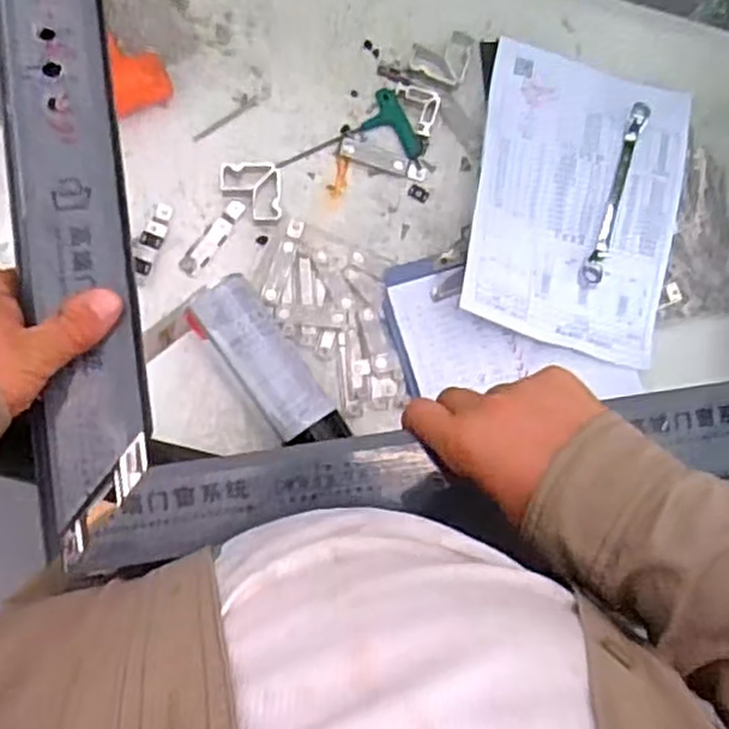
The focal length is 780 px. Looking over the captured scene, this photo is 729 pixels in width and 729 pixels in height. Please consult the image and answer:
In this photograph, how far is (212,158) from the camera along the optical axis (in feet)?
2.461

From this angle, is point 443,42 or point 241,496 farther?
point 443,42

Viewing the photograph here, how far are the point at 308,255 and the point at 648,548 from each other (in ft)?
1.534

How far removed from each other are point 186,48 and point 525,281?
0.397 m

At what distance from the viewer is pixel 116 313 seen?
1.402 feet

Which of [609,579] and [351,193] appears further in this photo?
[351,193]

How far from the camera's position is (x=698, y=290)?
2.564 ft

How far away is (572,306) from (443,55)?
0.278m

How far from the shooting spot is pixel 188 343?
73.3 cm

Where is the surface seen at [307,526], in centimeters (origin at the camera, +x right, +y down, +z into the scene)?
(-2.6, 7.5, 36.1)

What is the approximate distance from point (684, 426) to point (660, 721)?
23.9 cm

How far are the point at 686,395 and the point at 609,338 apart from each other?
0.933 ft

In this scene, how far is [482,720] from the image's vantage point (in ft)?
0.792

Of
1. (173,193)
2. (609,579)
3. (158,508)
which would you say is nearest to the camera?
(609,579)

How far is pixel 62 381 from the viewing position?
0.435 m

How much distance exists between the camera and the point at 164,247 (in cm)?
73.5

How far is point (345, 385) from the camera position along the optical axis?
742 millimetres

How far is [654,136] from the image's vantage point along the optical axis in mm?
766

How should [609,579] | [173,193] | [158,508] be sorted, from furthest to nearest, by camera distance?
1. [173,193]
2. [158,508]
3. [609,579]

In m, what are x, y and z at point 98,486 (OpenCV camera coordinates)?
(-0.149, 0.068, 0.438)

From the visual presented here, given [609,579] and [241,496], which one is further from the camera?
[241,496]

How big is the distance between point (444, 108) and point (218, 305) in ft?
0.999

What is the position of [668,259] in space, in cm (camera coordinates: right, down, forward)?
(29.5, -10.2, 75.7)
